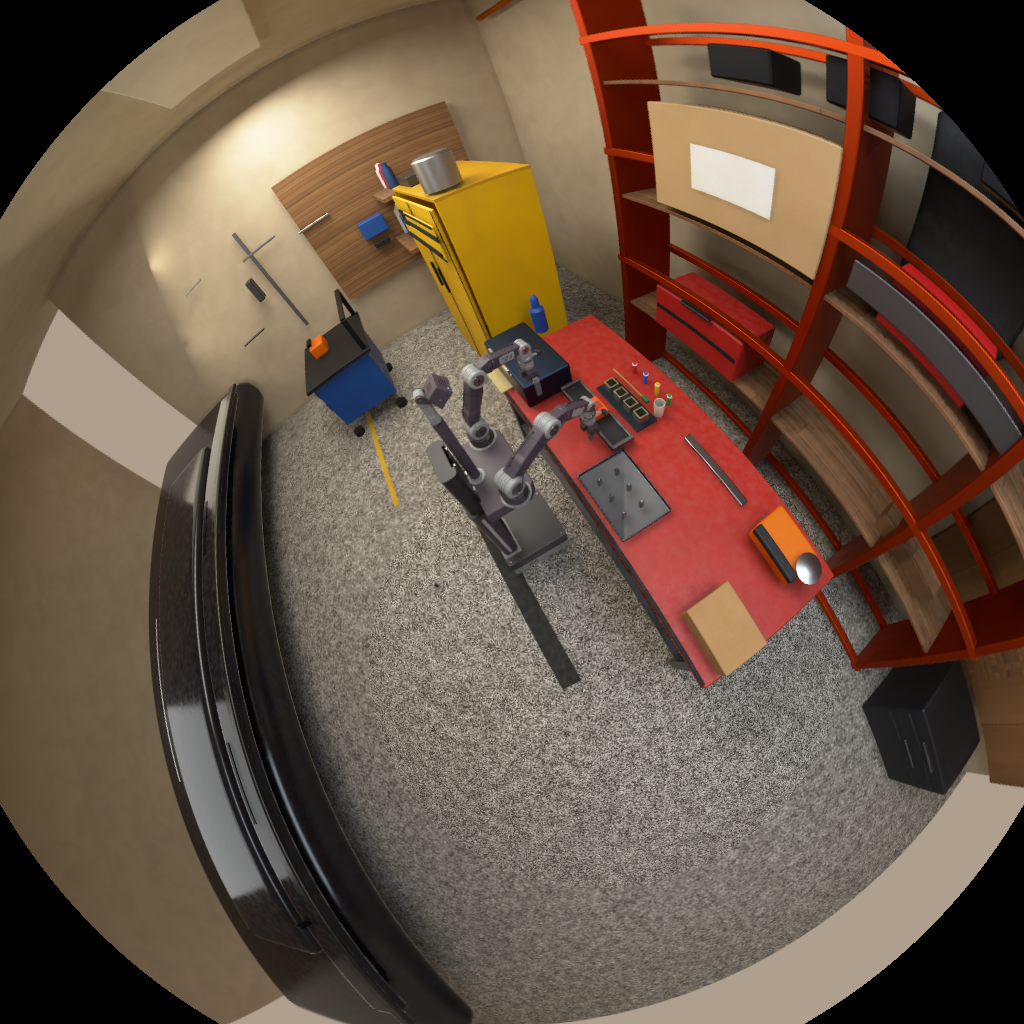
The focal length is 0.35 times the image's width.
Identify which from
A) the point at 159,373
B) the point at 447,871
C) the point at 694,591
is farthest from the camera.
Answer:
the point at 159,373

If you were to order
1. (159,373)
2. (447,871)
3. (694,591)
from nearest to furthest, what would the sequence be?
(694,591), (447,871), (159,373)

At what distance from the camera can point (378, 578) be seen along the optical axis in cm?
279.5

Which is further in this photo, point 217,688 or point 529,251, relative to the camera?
point 529,251

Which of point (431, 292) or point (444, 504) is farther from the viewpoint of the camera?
point (431, 292)

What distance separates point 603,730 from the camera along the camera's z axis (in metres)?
1.934

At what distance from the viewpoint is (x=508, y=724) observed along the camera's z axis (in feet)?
6.889

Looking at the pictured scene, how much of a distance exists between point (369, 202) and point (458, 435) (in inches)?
108.26

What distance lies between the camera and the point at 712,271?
1.685 m

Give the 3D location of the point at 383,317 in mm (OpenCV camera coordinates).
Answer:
(-1608, -2434, 3791)

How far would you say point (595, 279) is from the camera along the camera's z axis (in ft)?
11.476

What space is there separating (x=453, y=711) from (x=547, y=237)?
10.824 feet

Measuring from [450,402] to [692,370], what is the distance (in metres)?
2.341

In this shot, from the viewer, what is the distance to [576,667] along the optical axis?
2.150 metres

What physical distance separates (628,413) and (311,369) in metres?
2.971

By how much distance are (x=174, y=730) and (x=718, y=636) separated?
3.553 meters

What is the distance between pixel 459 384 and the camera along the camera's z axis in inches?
135.00

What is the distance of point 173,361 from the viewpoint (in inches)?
101.02

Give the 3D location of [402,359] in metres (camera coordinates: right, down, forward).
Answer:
(-1.326, -1.847, 3.898)

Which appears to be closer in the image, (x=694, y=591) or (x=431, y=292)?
(x=694, y=591)

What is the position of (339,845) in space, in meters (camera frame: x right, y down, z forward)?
(-1.091, 2.109, 1.342)

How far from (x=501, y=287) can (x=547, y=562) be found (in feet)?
6.348

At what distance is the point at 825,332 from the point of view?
43.09 inches
